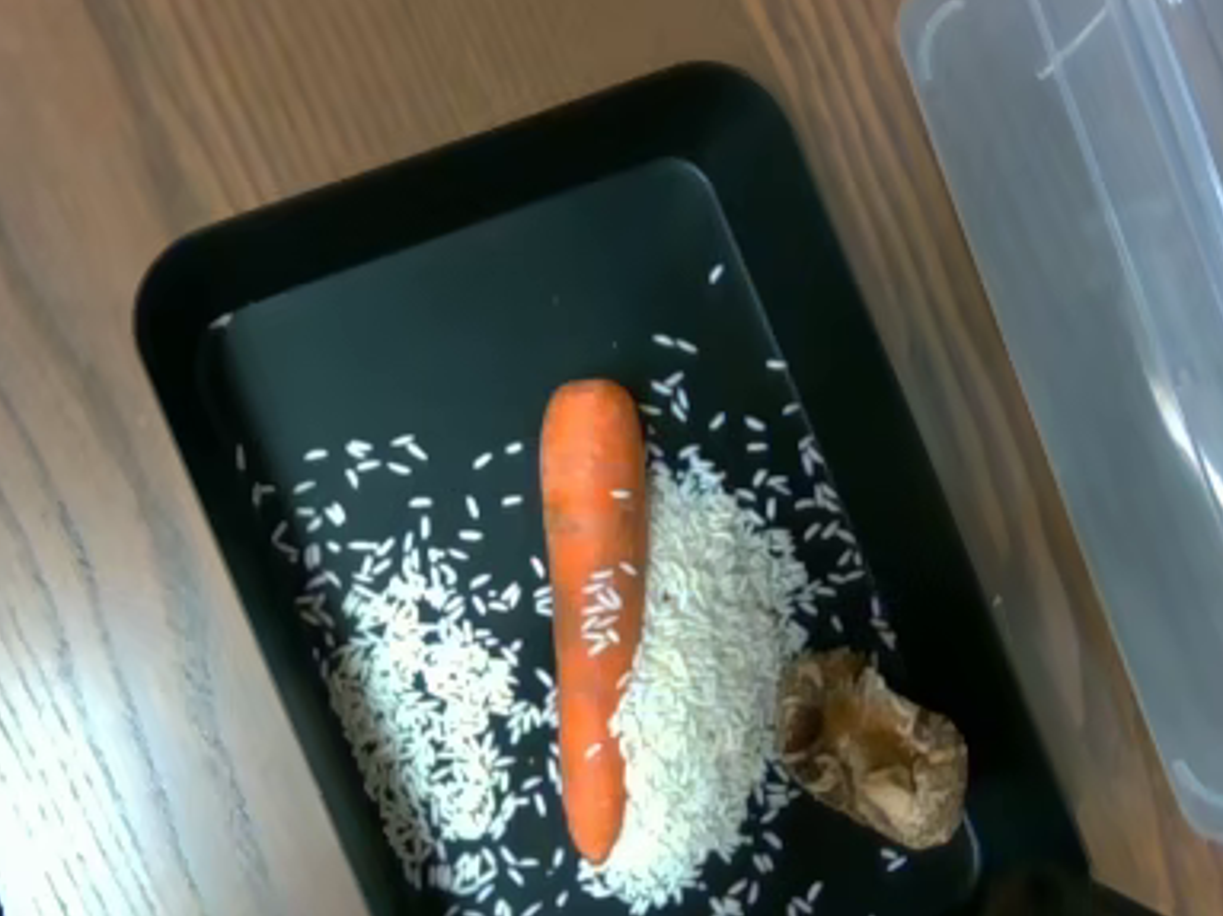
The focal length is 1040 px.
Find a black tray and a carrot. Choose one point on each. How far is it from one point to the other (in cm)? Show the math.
Black tray: at (189, 314), depth ≈ 28.9 cm
Carrot: at (585, 585), depth ≈ 28.7 cm
Gap in the image plane ≈ 13.4 cm
Depth gap = 28.9 − 28.7 = 0.2 cm
Total distance = √(gap in the image plane² + depth gap²) = √(13.4² + 0.2²) = 13.4 cm
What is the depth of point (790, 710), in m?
0.30
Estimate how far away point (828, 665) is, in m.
0.30
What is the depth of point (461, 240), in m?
0.31
